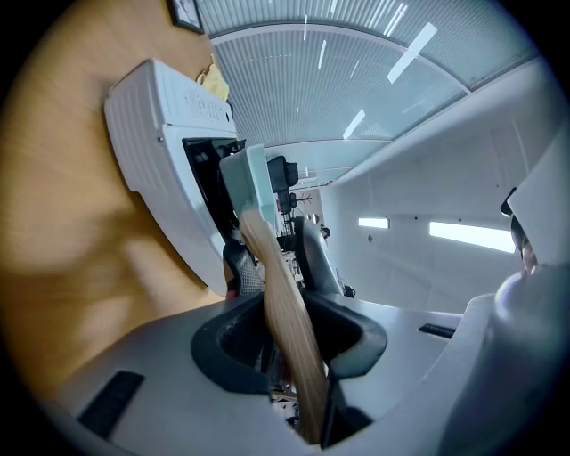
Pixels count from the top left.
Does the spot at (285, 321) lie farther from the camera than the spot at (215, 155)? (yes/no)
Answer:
No.
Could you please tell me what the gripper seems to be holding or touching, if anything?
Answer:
A long, light-brown wooden-looking object.
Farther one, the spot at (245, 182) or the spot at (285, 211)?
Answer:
The spot at (285, 211).
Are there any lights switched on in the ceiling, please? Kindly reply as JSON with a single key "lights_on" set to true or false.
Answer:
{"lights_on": true}
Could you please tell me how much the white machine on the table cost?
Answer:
Sorry, the photo can't show its price.
